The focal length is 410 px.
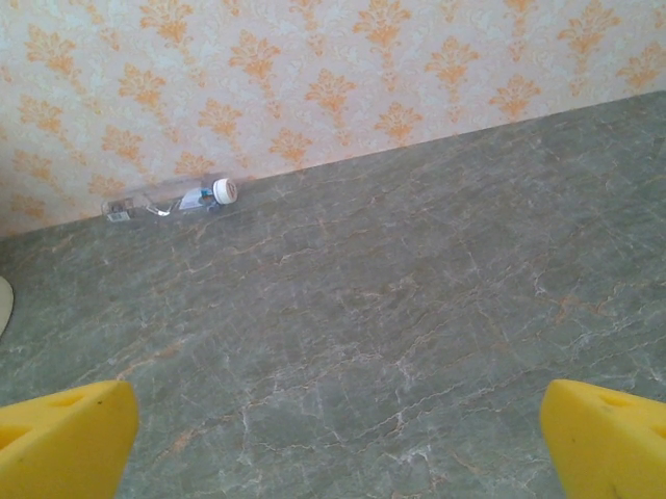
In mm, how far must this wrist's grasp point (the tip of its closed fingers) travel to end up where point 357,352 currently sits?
286

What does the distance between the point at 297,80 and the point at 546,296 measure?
352mm

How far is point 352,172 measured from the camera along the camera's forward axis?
0.531 metres

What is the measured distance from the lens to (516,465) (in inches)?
11.33

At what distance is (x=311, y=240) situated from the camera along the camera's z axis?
0.473m

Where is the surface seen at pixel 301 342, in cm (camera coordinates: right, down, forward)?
(-3.5, 9.3, 39.4)

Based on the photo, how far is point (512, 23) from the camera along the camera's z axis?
0.426 metres

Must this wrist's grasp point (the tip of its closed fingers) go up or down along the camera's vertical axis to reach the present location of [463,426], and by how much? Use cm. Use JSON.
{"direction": "down", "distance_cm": 10.5}

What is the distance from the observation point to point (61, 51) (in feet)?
1.453

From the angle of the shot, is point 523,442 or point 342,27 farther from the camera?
point 342,27

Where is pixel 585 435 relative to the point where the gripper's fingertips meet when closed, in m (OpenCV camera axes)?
(0.048, 0.002, -0.015)

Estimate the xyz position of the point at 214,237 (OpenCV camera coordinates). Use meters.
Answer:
(-0.156, -0.011, 0.520)

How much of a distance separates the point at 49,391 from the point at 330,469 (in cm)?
32.7

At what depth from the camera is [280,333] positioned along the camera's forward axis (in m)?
0.406

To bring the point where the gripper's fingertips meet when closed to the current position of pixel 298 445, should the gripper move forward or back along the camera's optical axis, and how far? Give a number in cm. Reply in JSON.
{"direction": "forward", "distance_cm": 24.1}

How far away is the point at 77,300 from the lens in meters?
0.511

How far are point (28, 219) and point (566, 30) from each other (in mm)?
788

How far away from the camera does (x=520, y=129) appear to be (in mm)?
502

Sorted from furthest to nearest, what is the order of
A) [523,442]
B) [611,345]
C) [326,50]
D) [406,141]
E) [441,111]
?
1. [406,141]
2. [441,111]
3. [326,50]
4. [611,345]
5. [523,442]

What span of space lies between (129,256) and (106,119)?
177 mm

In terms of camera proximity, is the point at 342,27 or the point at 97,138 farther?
the point at 97,138

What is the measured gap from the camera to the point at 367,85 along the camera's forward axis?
0.478m

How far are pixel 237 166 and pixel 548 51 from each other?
0.406 m

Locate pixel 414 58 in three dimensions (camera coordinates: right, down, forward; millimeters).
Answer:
(87, -210, 454)

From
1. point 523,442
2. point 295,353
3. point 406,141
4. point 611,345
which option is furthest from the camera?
point 406,141

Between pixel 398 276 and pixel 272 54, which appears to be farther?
pixel 272 54

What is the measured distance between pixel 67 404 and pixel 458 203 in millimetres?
427
